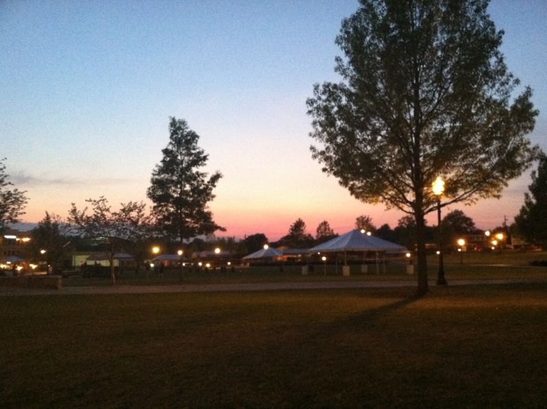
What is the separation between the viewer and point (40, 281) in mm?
31406

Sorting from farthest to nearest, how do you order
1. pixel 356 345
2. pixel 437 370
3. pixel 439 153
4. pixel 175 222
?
pixel 175 222 → pixel 439 153 → pixel 356 345 → pixel 437 370

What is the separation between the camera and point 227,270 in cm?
6094

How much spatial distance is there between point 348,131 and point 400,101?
2162 mm

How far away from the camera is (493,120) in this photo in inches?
806

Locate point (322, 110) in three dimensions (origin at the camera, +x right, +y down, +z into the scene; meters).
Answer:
(1.86, -3.54, 21.81)

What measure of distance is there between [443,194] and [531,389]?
15.1m

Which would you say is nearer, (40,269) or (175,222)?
(175,222)

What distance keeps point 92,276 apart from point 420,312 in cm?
3646

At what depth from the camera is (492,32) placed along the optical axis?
66.9 feet

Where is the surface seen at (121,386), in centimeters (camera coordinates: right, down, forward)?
(-209, 250, 796)

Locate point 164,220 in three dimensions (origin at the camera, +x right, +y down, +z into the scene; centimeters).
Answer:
(-789, 119, 4188)

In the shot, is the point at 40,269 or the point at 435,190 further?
the point at 40,269

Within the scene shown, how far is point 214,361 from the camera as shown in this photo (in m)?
9.48

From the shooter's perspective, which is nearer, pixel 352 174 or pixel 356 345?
pixel 356 345

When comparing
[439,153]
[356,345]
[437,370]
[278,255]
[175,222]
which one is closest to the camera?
[437,370]

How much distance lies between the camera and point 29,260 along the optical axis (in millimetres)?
66688

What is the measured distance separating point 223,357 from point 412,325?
17.3 feet

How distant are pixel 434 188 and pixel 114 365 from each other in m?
15.0

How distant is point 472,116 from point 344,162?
15.7 ft

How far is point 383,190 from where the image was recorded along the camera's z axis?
71.4 feet

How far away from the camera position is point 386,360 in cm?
919

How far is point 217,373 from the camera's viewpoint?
8.56 m
